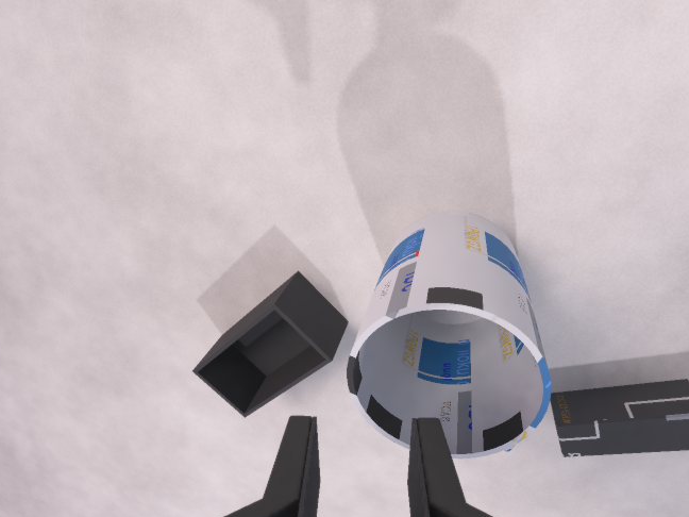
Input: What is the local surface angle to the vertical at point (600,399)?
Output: roughly 0°
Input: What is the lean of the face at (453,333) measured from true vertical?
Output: roughly 2°
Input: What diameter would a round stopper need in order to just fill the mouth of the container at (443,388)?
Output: roughly 56 millimetres
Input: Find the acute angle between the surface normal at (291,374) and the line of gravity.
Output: roughly 90°
